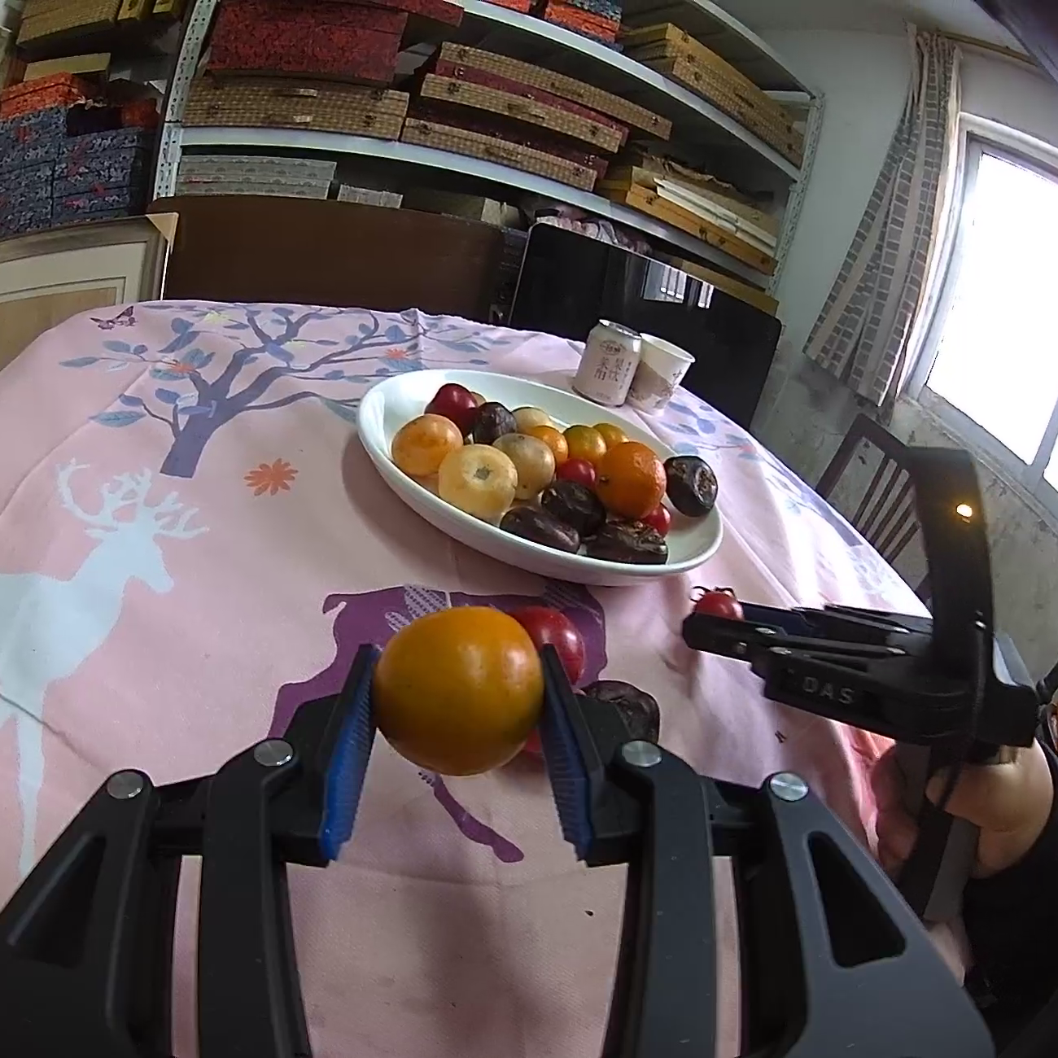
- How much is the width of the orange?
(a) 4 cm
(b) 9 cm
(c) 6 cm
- (a)
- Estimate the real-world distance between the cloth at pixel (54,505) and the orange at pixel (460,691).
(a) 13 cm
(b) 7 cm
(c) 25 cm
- (c)
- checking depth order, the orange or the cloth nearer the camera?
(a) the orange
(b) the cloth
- (a)
